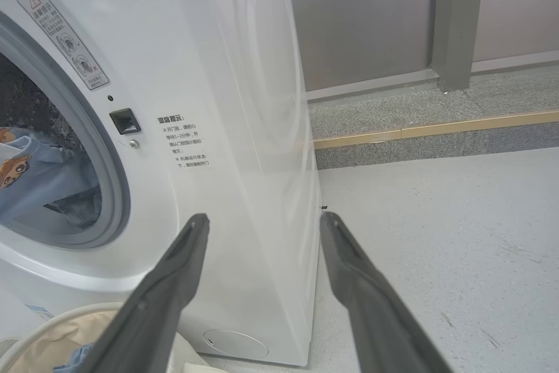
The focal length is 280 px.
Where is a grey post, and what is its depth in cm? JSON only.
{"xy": [453, 43], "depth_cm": 87.9}
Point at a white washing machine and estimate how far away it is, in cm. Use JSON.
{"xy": [144, 67], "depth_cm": 20.3}
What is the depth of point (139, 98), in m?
0.220
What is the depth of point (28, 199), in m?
0.292
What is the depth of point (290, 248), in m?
0.401
